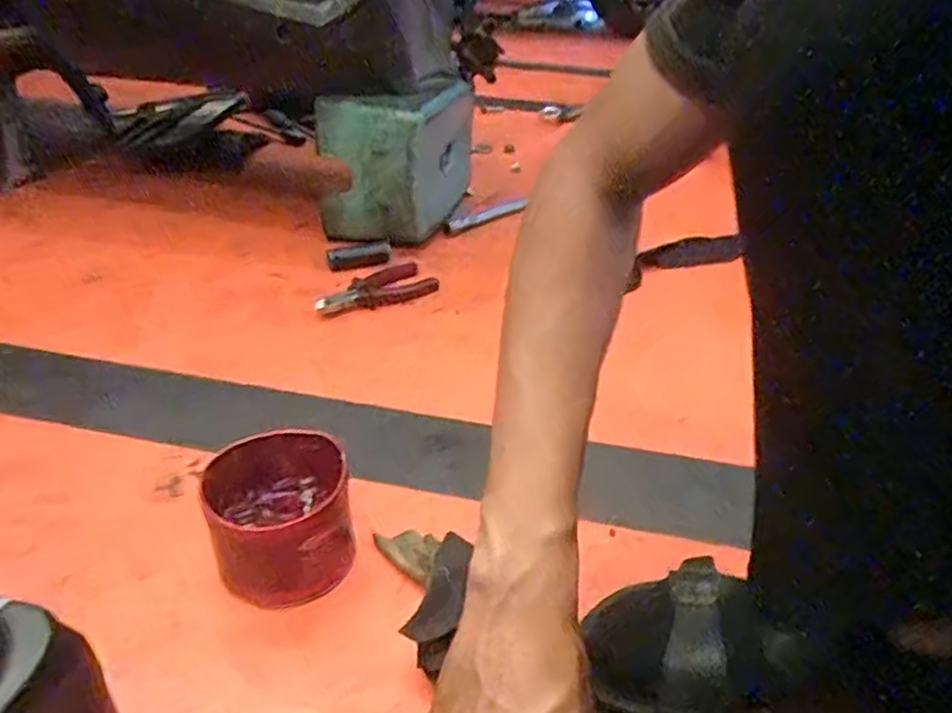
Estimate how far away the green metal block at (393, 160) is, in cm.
99.1
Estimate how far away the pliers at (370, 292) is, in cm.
84.6
